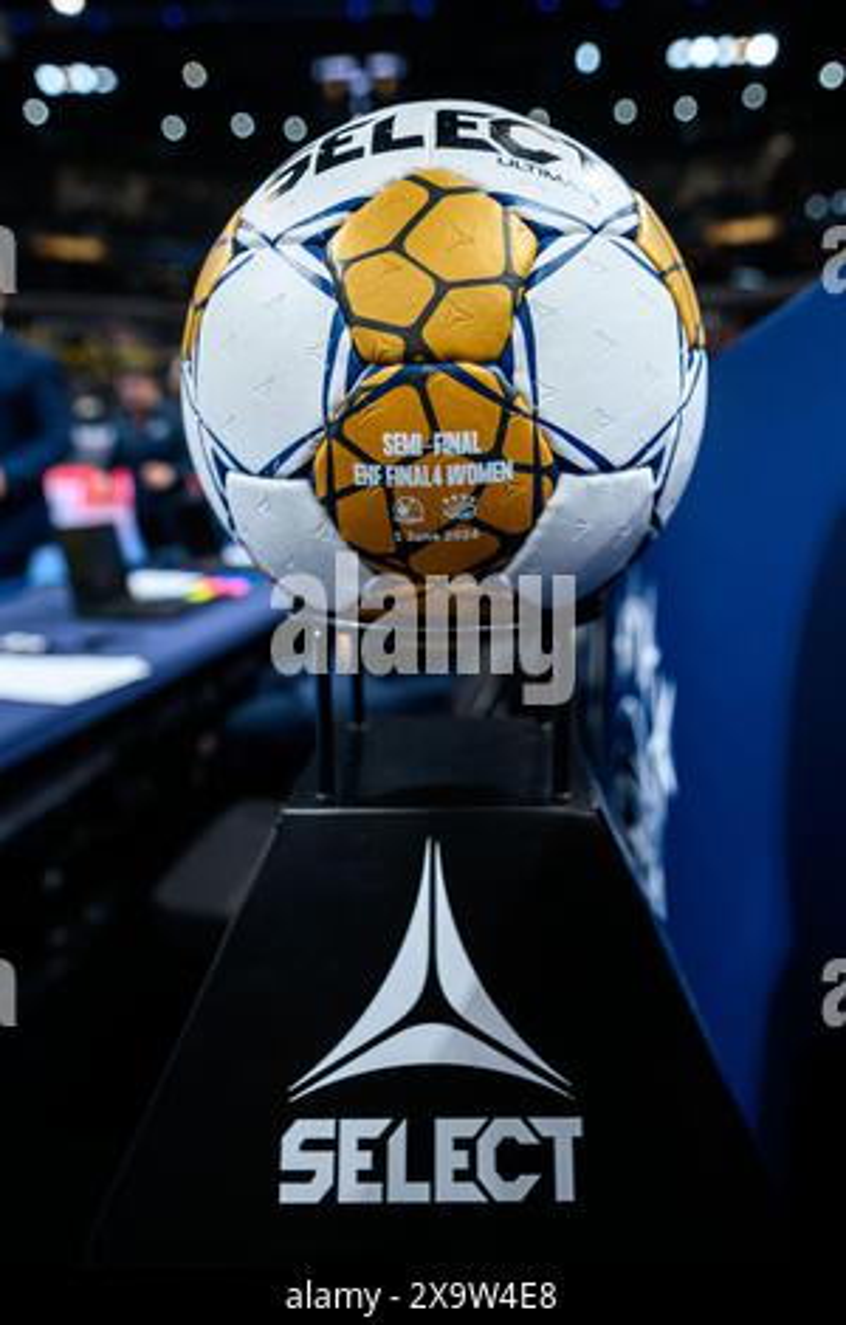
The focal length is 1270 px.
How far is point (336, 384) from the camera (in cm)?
43.1
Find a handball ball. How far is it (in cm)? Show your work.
Position in the image: (444, 356)
Endpoints: (184, 345), (703, 367)
Size in pixels = sqrt((703 - 184)^2 + (367 - 345)^2) = 519 px
Actual size ≈ 17.9 cm
Depth = focal length * actual size / size in pixels = 1270 * 17.9 / 519 = 43.8 cm
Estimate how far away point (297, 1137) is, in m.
0.494
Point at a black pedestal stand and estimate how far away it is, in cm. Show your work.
Position in the image: (441, 1038)
Endpoints: (102, 1264), (621, 858)
Size in pixels = sqrt((621 - 102)^2 + (1264 - 858)^2) = 659 px
Actual size ≈ 25.8 cm
Depth = focal length * actual size / size in pixels = 1270 * 25.8 / 659 = 49.7 cm
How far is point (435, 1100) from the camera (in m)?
0.495
